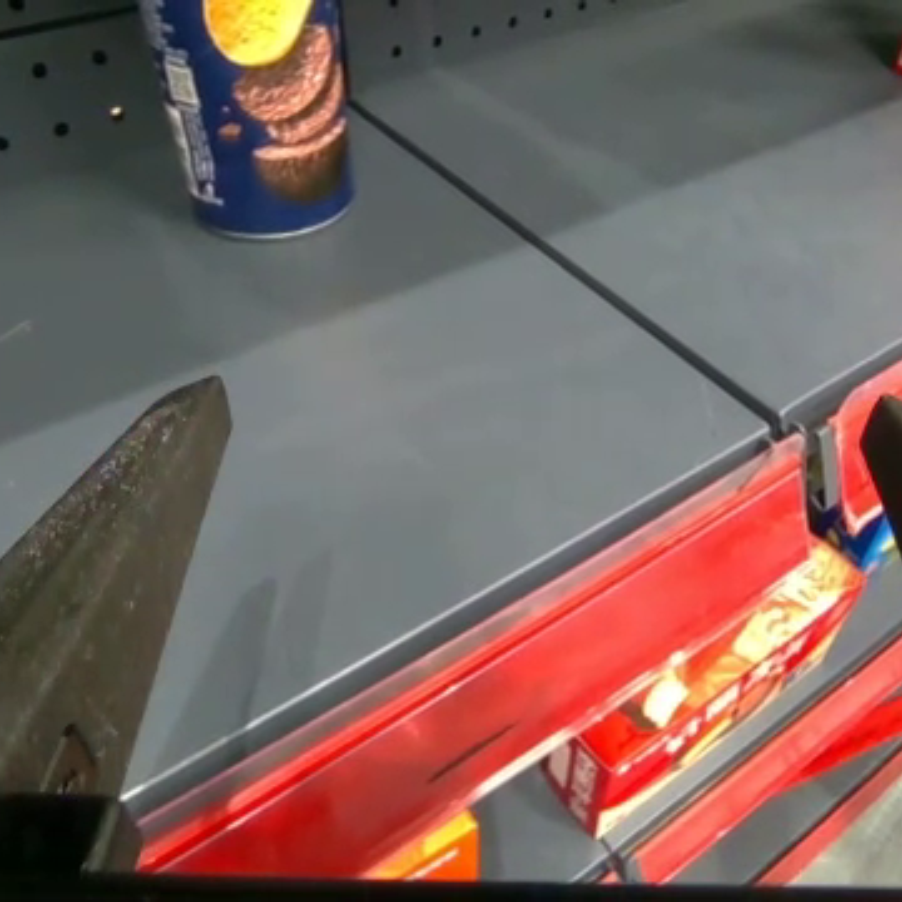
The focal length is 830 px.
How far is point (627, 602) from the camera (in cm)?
21.9
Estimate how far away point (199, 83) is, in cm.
28.4
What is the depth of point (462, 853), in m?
0.409
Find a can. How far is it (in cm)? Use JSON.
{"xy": [244, 51], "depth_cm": 27.6}
